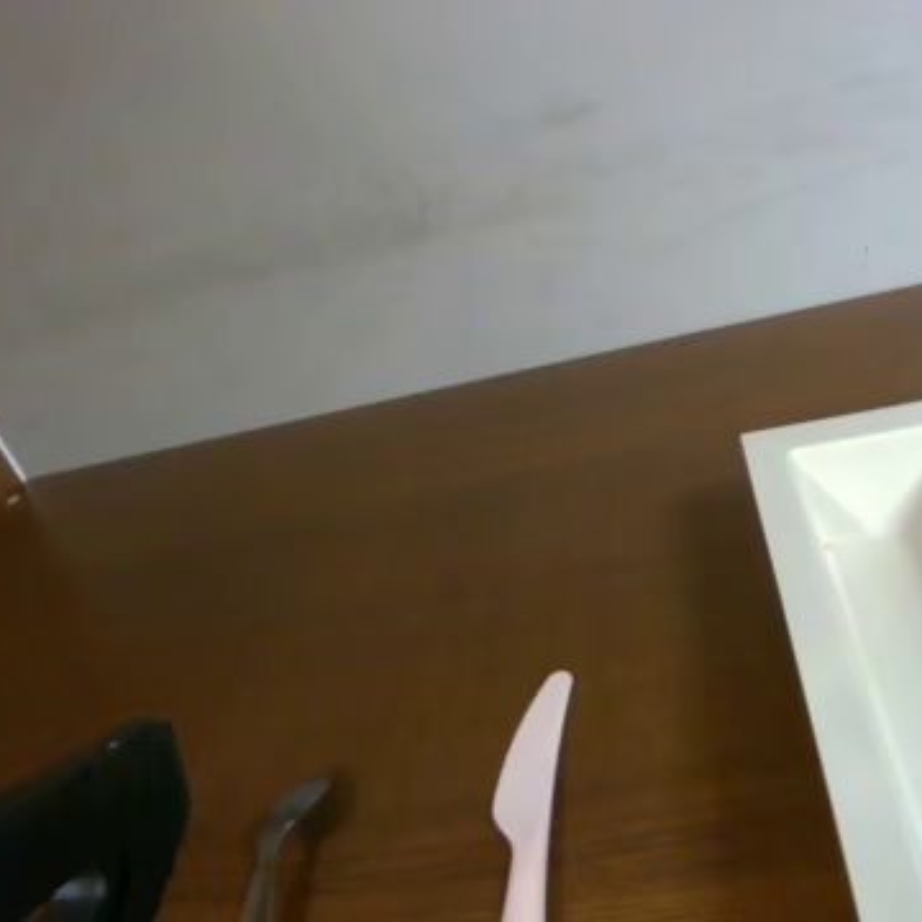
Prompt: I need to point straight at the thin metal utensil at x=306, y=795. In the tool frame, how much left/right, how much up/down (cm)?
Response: 10.5 left / 17.7 down

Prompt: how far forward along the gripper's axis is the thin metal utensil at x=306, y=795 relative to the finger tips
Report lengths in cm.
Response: 15.4

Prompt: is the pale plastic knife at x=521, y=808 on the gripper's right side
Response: No.

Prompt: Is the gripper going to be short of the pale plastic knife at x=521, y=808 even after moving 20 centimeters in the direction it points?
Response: No.

